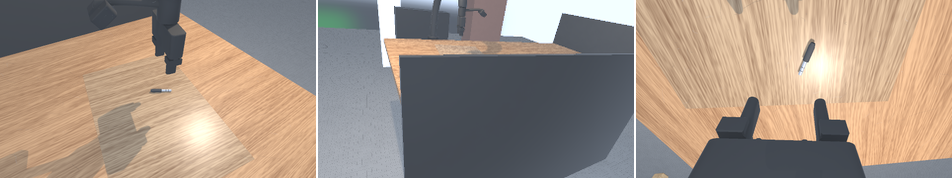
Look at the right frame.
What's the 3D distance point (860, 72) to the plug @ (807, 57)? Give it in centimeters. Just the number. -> 10.9
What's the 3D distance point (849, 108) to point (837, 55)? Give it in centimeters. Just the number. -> 13.3
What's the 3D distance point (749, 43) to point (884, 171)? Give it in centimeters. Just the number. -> 248.9
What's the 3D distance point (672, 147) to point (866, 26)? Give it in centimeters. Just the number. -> 55.5
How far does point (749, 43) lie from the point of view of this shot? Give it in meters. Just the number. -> 0.260
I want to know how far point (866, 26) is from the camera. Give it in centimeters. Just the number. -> 24.0
